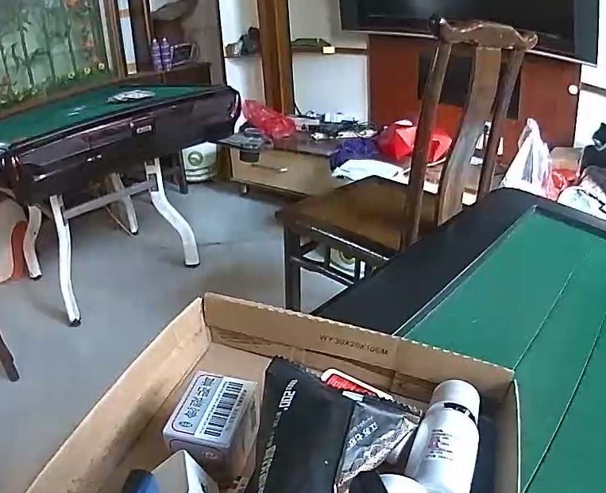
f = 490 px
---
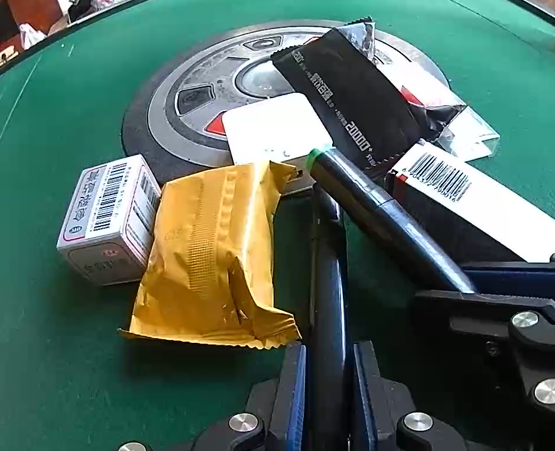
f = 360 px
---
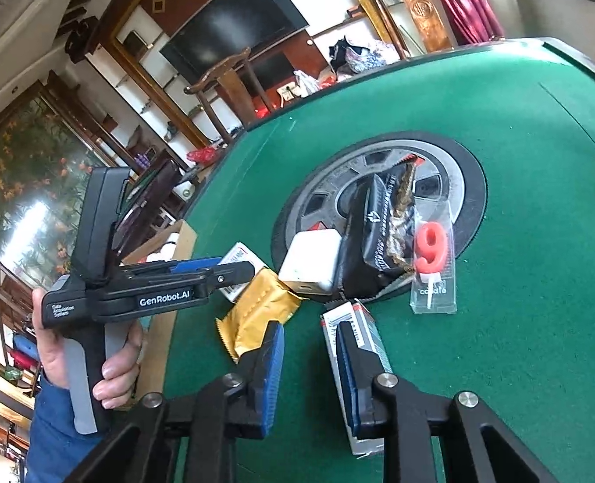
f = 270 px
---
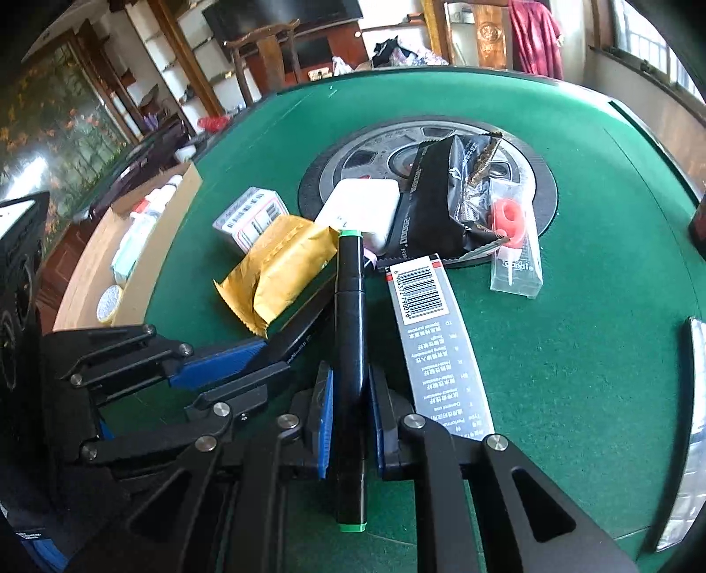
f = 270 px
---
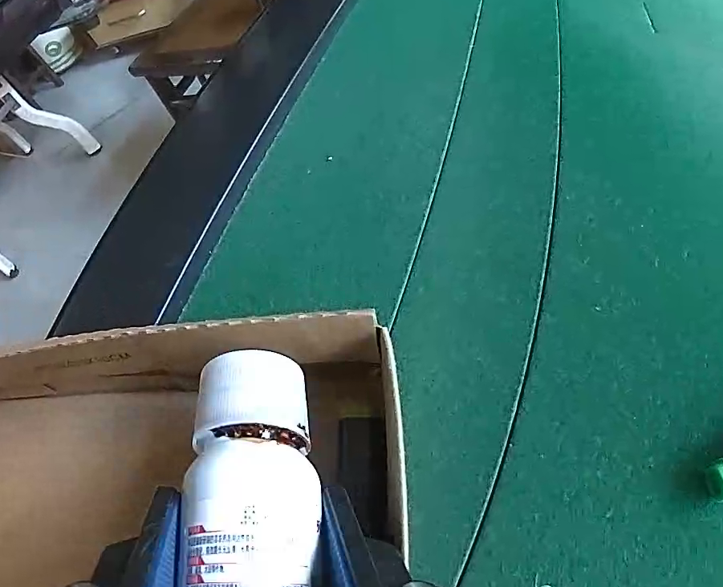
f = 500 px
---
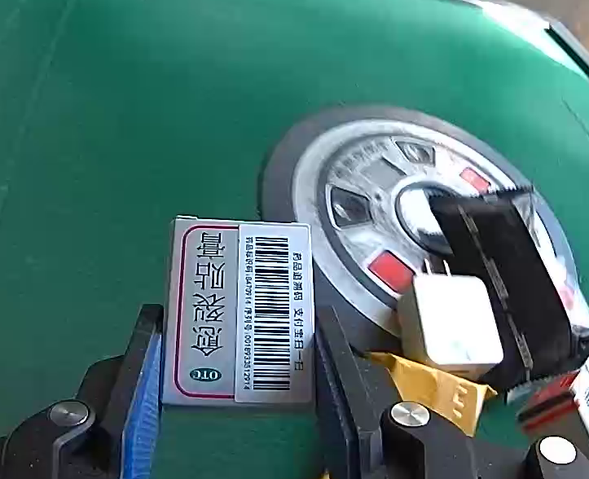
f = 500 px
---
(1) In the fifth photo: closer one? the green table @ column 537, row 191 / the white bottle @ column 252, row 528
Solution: the white bottle
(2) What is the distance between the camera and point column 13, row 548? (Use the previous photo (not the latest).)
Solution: 14cm
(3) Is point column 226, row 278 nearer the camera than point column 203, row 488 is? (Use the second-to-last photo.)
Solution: nope
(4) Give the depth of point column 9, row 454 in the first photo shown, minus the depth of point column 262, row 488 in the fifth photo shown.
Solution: 103cm
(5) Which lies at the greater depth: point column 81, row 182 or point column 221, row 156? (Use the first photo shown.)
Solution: point column 221, row 156
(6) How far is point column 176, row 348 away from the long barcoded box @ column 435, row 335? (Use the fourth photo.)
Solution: 12cm
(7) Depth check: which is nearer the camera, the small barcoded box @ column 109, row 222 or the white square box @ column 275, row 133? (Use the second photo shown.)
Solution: the small barcoded box
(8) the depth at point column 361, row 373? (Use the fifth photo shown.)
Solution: 15cm
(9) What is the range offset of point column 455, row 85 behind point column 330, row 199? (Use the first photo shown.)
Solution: 88cm
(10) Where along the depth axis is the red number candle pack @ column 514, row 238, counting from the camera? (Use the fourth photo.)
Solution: 14cm
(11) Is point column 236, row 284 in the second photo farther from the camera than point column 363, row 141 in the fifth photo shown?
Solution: nope
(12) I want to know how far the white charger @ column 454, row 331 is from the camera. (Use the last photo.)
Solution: 24cm
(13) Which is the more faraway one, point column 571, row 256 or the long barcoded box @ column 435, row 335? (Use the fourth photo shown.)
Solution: point column 571, row 256
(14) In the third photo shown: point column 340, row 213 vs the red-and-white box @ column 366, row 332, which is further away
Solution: point column 340, row 213
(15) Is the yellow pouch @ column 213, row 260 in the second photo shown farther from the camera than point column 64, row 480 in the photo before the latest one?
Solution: nope
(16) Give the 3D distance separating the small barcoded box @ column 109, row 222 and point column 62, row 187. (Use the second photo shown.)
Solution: 11cm
